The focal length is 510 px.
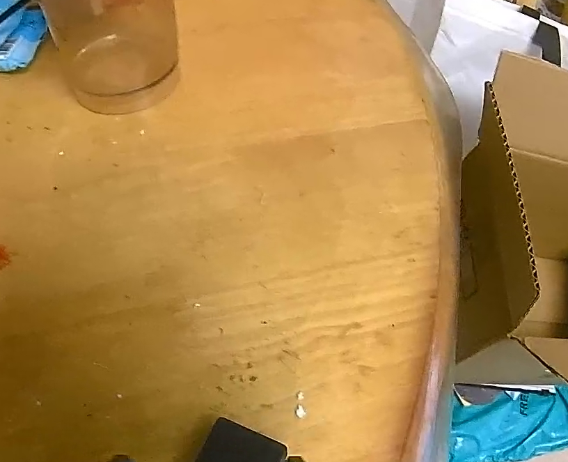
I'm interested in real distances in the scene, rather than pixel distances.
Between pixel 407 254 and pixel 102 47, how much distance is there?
199mm

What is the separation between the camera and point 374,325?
0.247 m

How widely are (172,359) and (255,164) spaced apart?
0.392 feet

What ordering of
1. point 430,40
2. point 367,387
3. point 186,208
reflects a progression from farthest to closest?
point 430,40
point 186,208
point 367,387

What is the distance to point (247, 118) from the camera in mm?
313

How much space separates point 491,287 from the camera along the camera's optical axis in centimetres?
34.4

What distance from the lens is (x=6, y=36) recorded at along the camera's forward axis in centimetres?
33.3

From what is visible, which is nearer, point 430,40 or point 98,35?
point 98,35

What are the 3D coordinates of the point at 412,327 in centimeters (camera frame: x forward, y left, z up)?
(24.8, -6.3, -4.4)

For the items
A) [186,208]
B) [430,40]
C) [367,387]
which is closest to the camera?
[367,387]

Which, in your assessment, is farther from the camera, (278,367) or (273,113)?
(273,113)

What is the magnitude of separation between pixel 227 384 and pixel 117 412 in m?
0.052

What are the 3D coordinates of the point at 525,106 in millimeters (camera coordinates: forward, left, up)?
(357, -179, 101)

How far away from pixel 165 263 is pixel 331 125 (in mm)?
131

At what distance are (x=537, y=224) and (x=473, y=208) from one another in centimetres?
11.7

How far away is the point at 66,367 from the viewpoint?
0.227 m

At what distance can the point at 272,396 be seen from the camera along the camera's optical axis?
0.226m

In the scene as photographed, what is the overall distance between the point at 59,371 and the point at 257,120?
0.182 metres

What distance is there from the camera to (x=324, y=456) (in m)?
0.213

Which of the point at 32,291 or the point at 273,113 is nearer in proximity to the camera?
the point at 32,291

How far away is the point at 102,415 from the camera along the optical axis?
217mm

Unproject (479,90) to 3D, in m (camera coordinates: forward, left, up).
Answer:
(0.433, -0.173, 0.130)

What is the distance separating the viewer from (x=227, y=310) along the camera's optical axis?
246 mm
